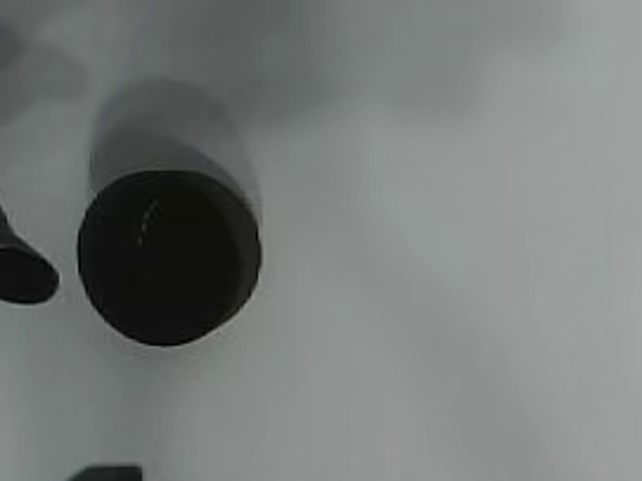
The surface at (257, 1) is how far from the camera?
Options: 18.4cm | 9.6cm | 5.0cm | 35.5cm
35.5cm
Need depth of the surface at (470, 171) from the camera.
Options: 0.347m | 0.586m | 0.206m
0.347m
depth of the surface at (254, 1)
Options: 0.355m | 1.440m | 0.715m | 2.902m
0.355m
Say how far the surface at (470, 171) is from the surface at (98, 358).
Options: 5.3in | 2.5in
5.3in
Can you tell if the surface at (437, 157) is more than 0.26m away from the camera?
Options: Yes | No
Yes
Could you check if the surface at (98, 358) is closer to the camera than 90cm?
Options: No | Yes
Yes
